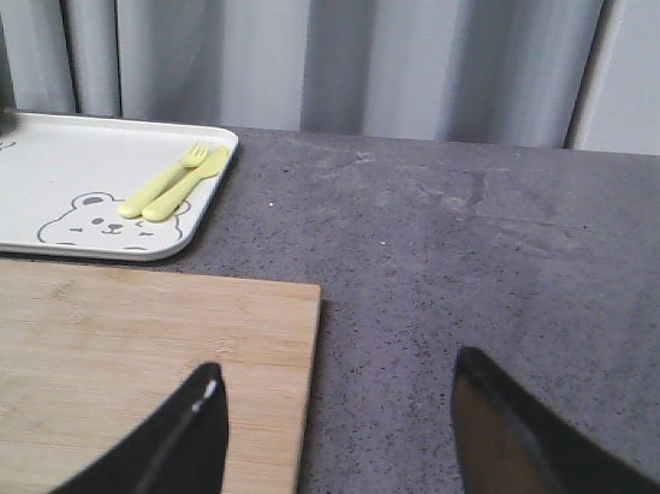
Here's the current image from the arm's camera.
how far apart the surface at (433,61) and the surface at (338,64)
I need it in meters. Answer: approx. 0.112 m
Guess how far the surface at (180,403) is from the lens. I need it in meters. Answer: approx. 0.095 m
Measured from the camera, is the surface at (334,313) farther than the surface at (268,182)? Answer: no
Find the depth of the surface at (539,387). I need it in meters. Answer: approx. 0.372 m
how far is it the surface at (180,403) to the surface at (547,33)
I need it in meters. Answer: approx. 0.682 m
